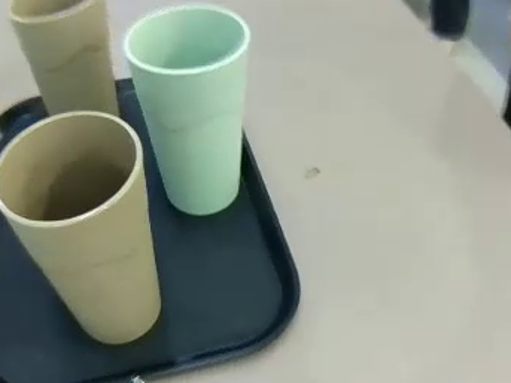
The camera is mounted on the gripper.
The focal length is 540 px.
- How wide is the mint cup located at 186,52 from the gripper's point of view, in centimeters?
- 7.4 cm
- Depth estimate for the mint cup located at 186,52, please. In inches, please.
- 15.6 in
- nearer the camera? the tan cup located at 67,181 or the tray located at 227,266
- the tan cup
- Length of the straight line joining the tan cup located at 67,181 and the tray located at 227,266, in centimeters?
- 15.0 cm
